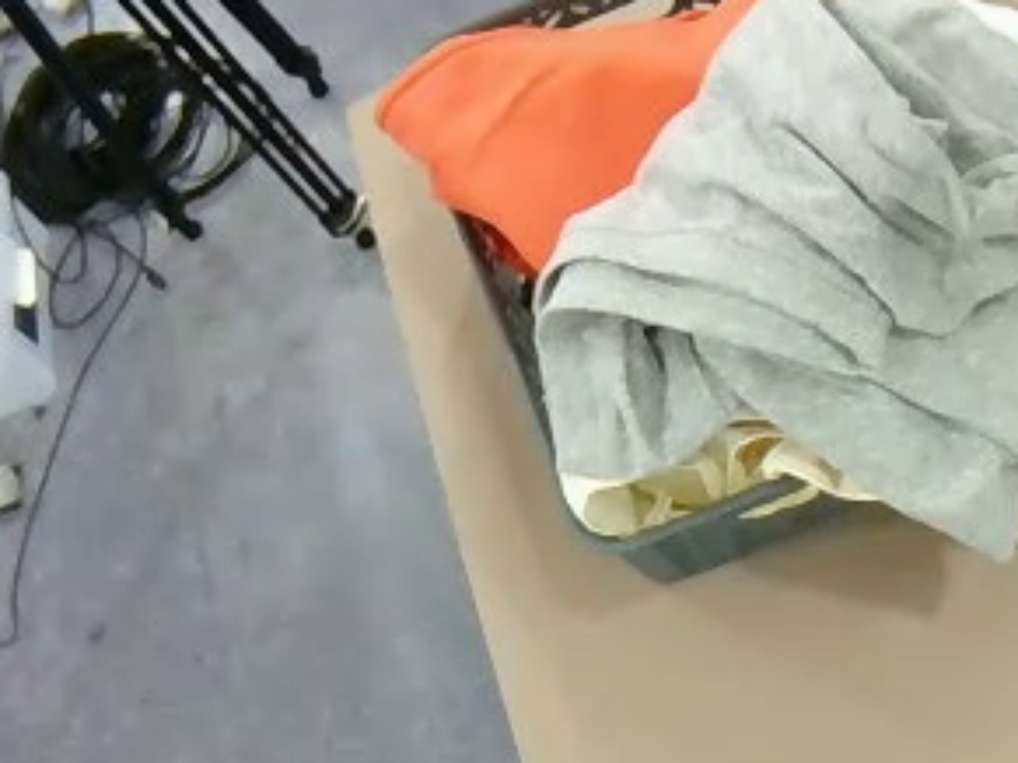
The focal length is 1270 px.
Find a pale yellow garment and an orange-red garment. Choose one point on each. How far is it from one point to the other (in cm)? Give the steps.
Pale yellow garment: at (746, 453), depth ≈ 54.8 cm
Orange-red garment: at (526, 120), depth ≈ 54.3 cm
Offset in the image plane ≈ 17.7 cm
Depth offset = 54.8 - 54.3 = 0.5 cm
Straight-line distance = √(offset in the image plane² + depth offset²) = √(17.7² + 0.5²) = 17.7 cm
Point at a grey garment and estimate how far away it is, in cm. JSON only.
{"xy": [869, 250], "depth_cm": 47.3}
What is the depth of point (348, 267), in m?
1.756
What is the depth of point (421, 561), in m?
1.629
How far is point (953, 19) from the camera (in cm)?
53.4
